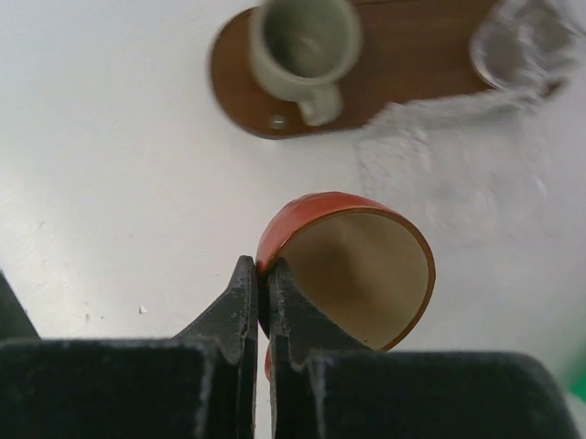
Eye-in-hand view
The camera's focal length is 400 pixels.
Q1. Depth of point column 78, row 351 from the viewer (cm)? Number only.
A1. 3.2

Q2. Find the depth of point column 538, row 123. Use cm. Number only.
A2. 36.4

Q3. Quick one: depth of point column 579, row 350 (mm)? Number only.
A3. 357

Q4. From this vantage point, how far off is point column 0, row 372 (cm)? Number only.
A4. 3.1

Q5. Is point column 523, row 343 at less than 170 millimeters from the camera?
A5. nope

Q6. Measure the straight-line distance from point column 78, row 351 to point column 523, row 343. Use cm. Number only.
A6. 39.2

